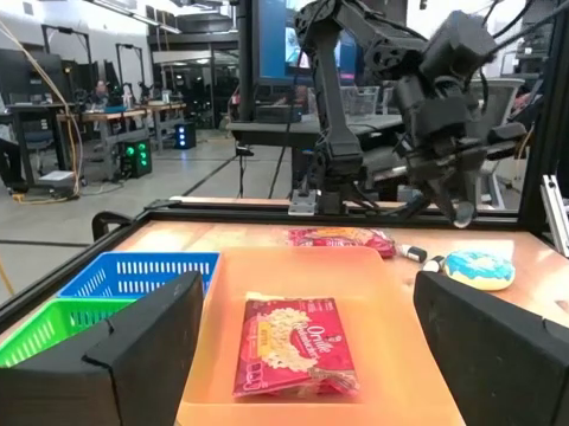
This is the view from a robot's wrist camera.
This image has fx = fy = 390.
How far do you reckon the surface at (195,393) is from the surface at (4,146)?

4325 millimetres.

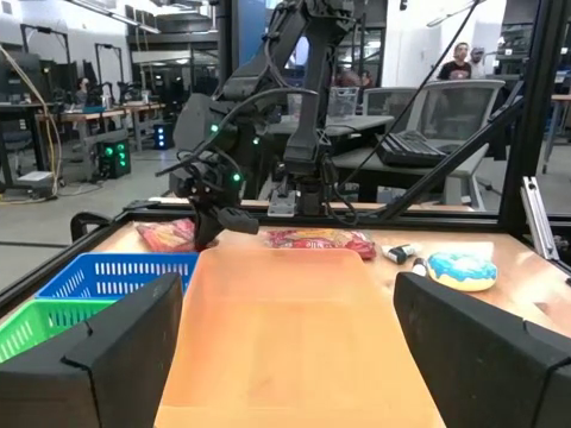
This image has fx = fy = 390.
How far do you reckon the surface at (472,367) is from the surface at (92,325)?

74 millimetres.

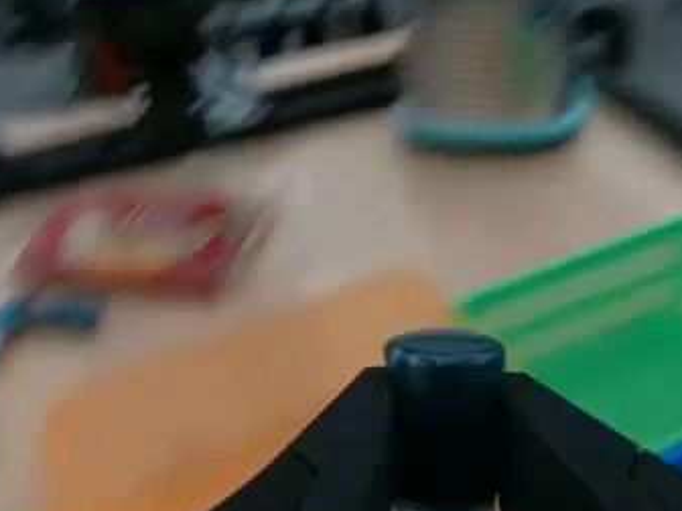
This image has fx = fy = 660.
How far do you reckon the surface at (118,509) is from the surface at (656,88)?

2501 millimetres.

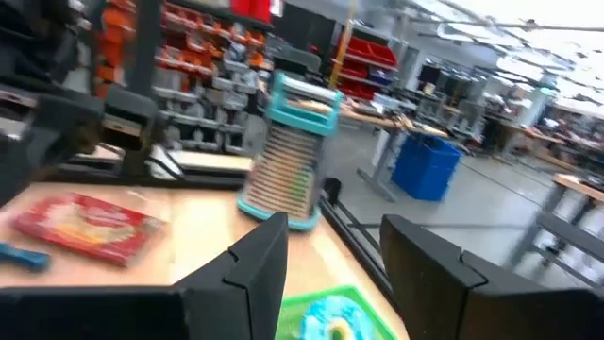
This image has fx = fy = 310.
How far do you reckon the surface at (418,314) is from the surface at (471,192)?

4373 millimetres.

